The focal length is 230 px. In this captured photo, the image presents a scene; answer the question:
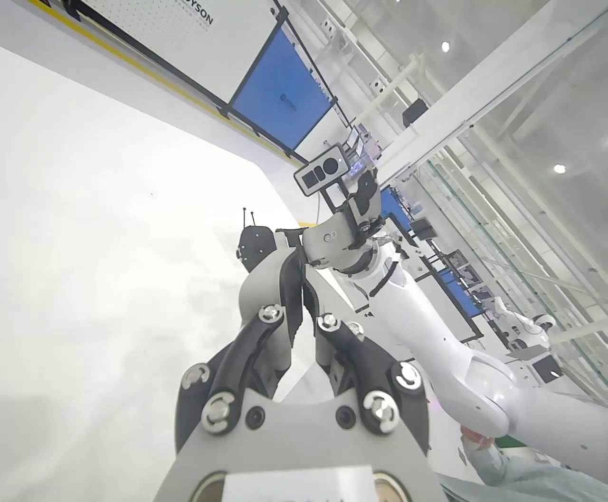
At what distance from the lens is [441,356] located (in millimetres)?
340

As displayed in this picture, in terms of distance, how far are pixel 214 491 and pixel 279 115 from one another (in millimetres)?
3065

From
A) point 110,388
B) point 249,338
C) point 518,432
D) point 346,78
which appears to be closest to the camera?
point 249,338

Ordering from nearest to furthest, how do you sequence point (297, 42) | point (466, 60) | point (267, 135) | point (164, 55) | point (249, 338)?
point (249, 338) < point (164, 55) < point (297, 42) < point (267, 135) < point (466, 60)

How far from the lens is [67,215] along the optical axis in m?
0.23

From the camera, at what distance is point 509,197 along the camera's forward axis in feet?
12.07

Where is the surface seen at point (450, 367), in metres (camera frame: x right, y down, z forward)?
(0.240, 0.163, 0.341)

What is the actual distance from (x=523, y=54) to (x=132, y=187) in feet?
12.81

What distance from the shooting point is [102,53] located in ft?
4.38

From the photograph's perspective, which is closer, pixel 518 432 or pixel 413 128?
pixel 518 432

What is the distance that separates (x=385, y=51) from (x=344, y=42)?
2.593ft

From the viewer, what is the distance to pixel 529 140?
3154mm

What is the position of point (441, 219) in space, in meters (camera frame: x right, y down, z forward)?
(2.753, -0.899, 4.194)

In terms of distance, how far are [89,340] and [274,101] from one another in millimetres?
2847

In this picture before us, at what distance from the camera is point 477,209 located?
4.02m

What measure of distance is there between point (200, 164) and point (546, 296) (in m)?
5.65

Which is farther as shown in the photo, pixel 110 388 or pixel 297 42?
pixel 297 42

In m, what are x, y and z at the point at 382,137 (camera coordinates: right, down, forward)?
(1.565, -2.463, 4.105)

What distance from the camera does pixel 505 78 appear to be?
2.36 meters

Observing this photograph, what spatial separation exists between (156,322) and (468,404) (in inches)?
18.11

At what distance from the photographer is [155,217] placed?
308 millimetres

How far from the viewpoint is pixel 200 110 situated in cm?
193.8

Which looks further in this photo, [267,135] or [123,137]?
[267,135]
